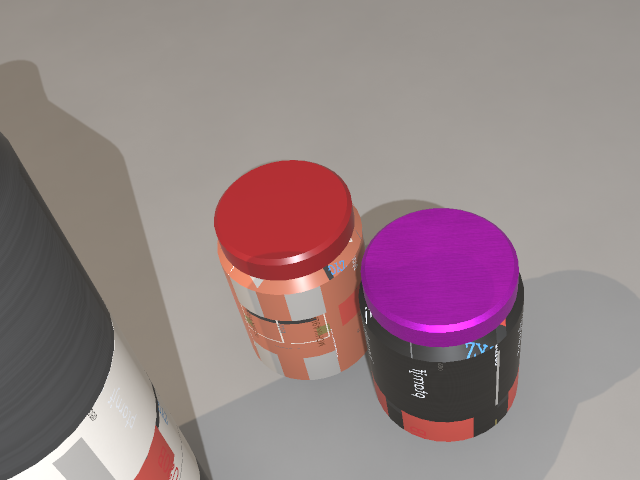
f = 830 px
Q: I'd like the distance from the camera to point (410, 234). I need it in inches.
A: 14.3 in.
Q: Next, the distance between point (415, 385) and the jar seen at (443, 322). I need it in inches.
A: 1.8 in.
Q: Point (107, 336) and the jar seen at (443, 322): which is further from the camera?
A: The jar seen at (443, 322).
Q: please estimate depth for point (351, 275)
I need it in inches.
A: 15.3 in.
